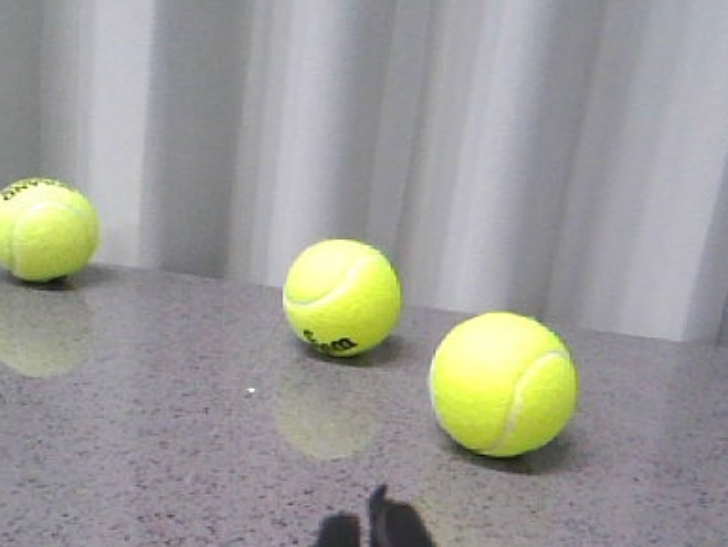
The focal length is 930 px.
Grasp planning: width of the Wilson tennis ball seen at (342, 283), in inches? 2.6in
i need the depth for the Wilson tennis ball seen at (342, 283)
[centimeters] 51.1cm
